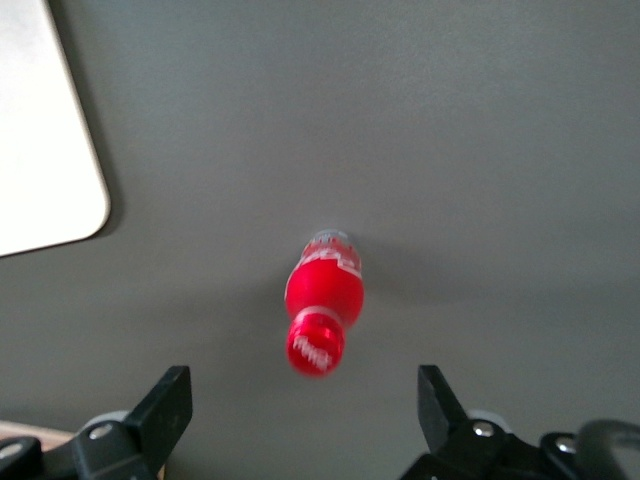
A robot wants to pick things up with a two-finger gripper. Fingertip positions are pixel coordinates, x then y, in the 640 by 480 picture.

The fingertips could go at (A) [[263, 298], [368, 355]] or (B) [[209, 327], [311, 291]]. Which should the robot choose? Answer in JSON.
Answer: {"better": "A", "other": "slips"}

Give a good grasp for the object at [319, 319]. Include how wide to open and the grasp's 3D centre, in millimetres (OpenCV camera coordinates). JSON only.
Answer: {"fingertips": [[271, 317], [365, 331]], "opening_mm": 48, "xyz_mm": [-3, 42, 194]}

